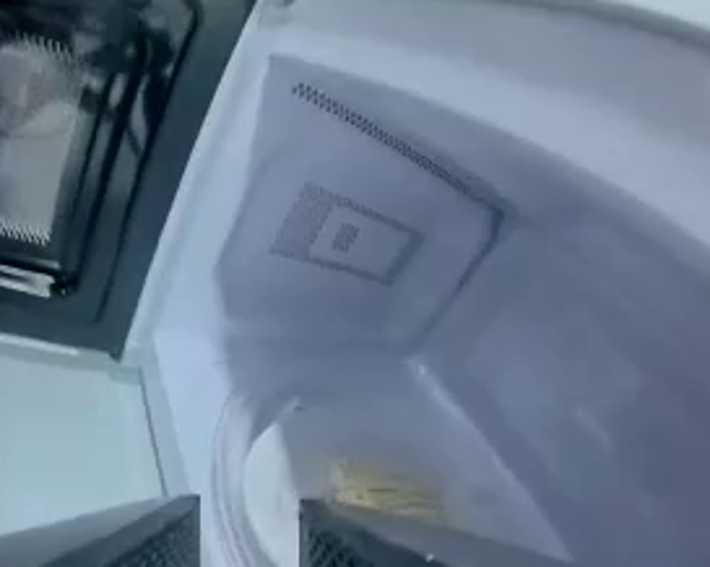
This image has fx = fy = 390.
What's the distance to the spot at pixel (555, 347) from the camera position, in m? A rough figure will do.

0.30 meters.

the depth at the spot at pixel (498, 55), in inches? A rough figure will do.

3 inches.

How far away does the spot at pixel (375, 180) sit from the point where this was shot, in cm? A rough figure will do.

26 centimeters.

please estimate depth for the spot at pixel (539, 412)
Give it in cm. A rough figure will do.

30 centimeters.

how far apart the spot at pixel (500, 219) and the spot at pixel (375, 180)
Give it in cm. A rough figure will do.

12 centimeters.

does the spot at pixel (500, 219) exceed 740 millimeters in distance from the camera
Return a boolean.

False

